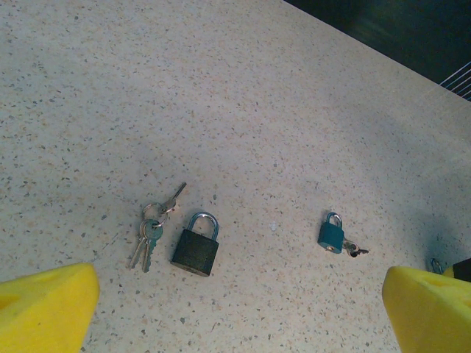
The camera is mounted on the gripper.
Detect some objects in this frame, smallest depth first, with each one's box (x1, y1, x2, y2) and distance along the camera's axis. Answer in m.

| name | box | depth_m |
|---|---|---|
| silver key | [128, 221, 147, 269] | 0.220 |
| black padlock | [171, 212, 219, 277] | 0.223 |
| silver key | [143, 220, 163, 273] | 0.225 |
| silver key | [159, 182, 187, 214] | 0.239 |
| blue padlock | [318, 212, 345, 254] | 0.289 |
| silver key | [343, 239, 369, 258] | 0.302 |

